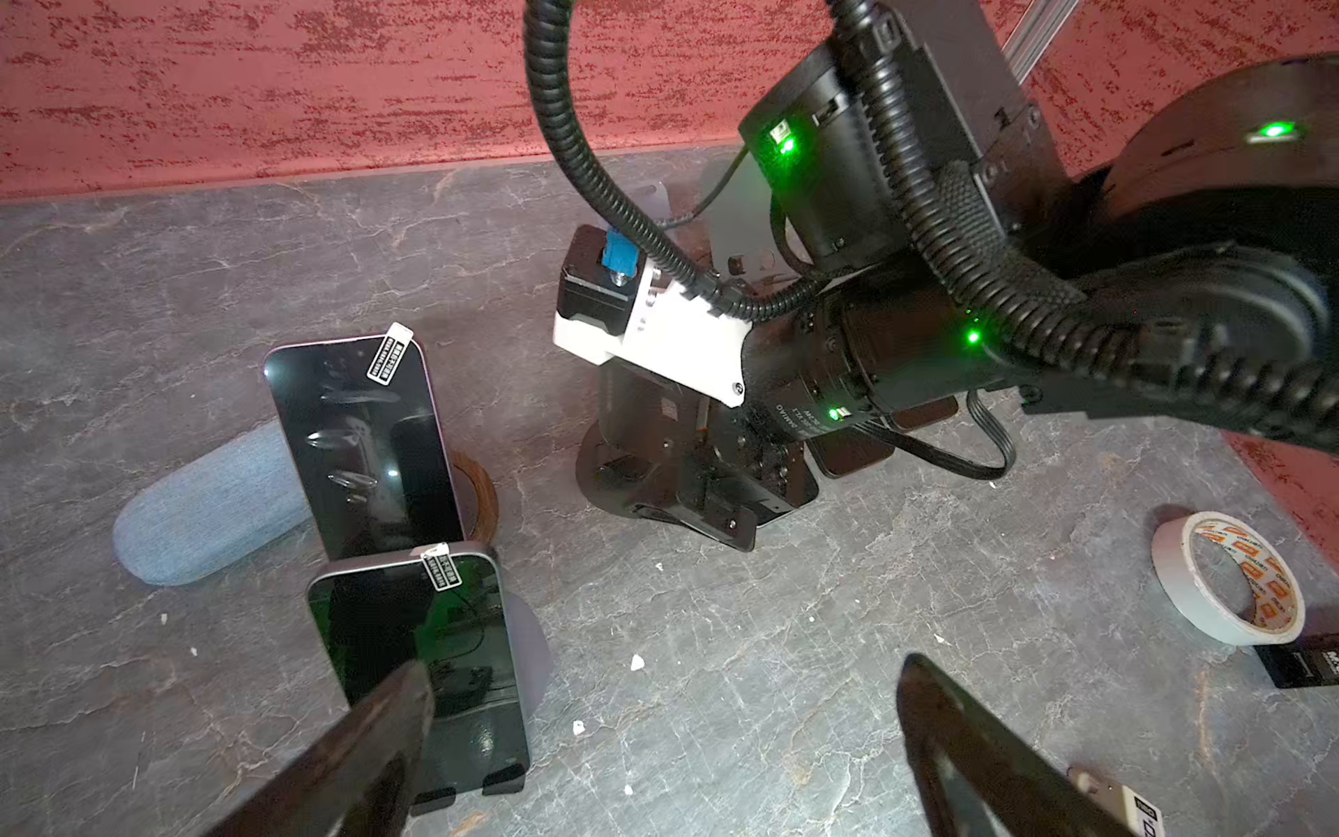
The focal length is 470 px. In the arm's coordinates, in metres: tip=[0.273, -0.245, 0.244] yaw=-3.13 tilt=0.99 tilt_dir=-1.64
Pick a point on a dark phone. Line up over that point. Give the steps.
Dark phone: at (360, 428)
Spot straight below the gripper: (614, 697)
Offset right in the picture ≈ -0.140 m
Offset up in the picture ≈ 0.115 m
Picture right, in the arm's axes = (cos(yaw), sin(yaw)) = (cos(-3.13), sin(-3.13)) = (-1.000, -0.012)
Picture up, in the arm's axes = (-sin(yaw), cos(yaw)) = (0.012, -1.000)
Move = offset right × picture right + offset up × picture up = -0.140 × (-1.000, -0.012) + 0.115 × (0.012, -1.000) = (0.141, -0.113) m
Goal = tip + move = (0.273, -0.245) + (0.141, -0.113) = (0.414, -0.358) m
Distance to move = √(0.141² + (-0.113)²) = 0.181 m
Lined up to begin with (within 0.02 m)? 0.181 ≥ 0.02, so no
